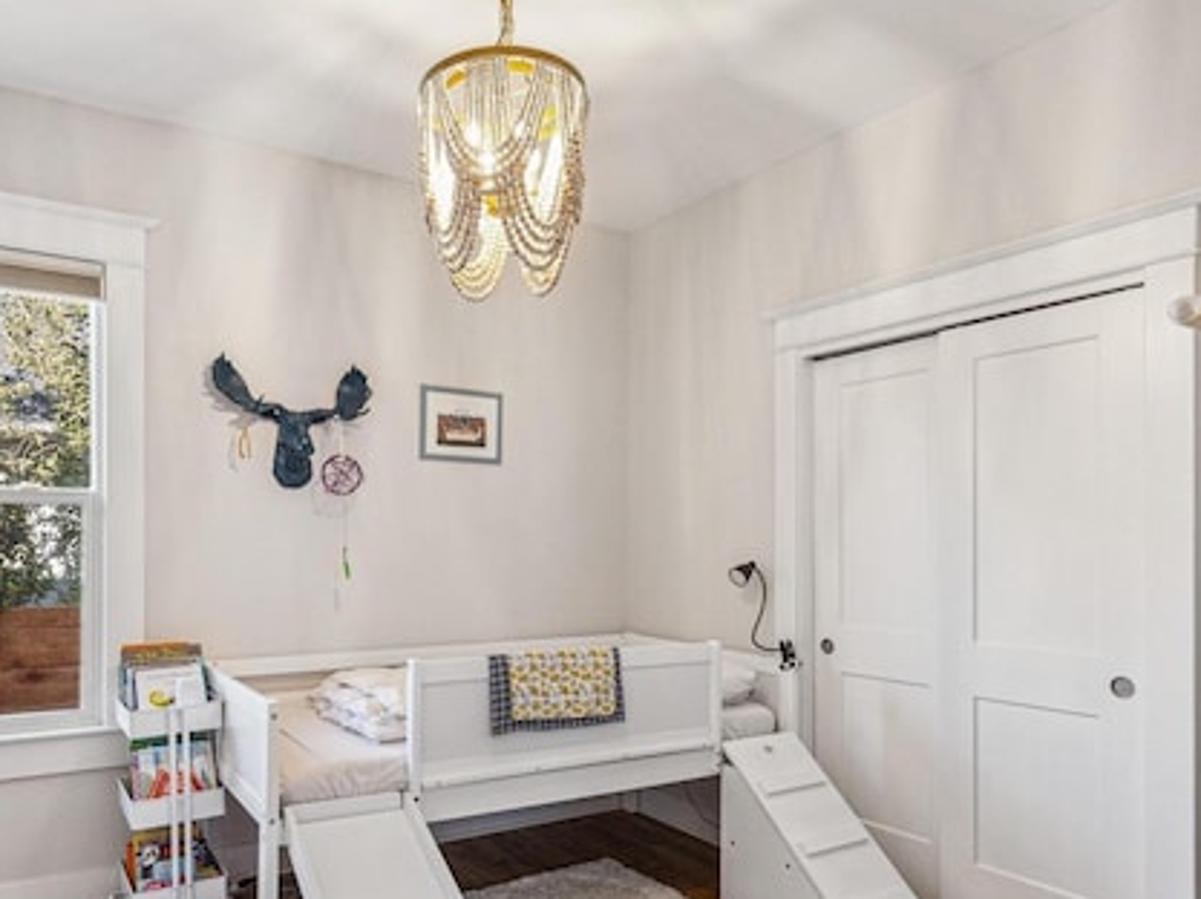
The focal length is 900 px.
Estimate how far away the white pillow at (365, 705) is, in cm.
282.8
